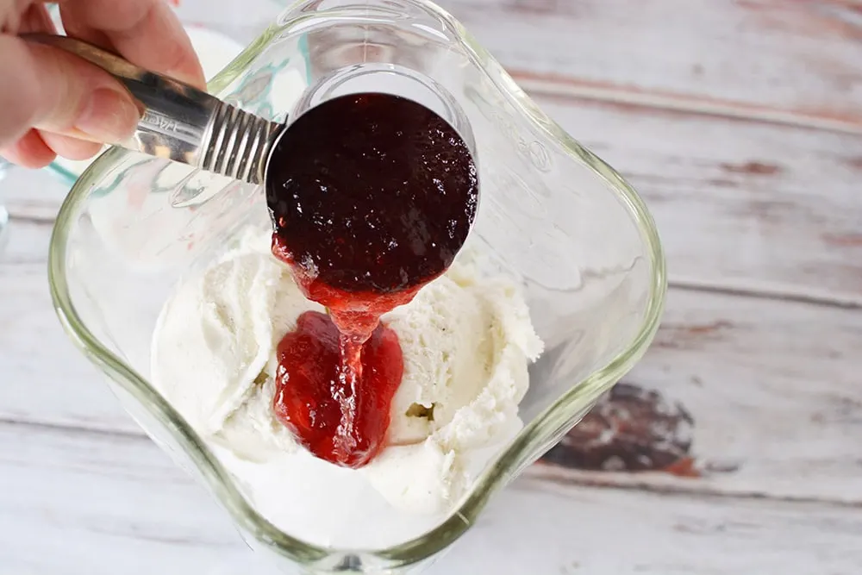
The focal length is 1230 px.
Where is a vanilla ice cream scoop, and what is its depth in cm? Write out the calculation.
Position in the image: (427, 403)
Edge pixels: (155, 352), (521, 393)
Size in pixels = sqrt((521 - 155)**2 + (393 - 352)**2) = 368 px
Physical size ~ 10.5 cm
Depth = focal length * physical size / size in pixels = 1230 * 10.5 / 368 = 35.1 cm
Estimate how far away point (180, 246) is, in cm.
36.9
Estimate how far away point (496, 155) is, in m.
0.37
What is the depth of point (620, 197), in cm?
34.2
